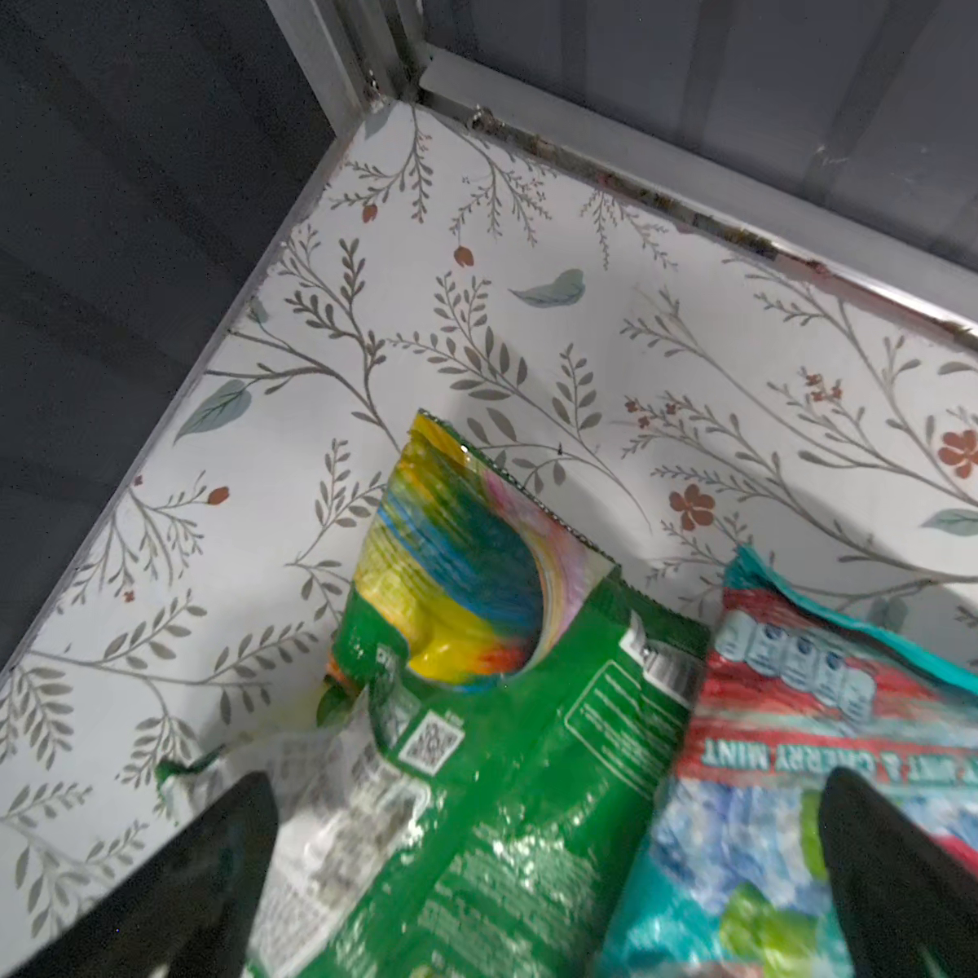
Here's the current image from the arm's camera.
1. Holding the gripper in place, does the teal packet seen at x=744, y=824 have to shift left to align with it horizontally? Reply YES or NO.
YES
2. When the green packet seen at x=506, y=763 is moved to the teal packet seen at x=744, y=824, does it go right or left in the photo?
right
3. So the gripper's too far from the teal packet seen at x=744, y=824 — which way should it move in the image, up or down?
down
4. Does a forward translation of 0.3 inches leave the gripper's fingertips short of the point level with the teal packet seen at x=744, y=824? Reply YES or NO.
YES
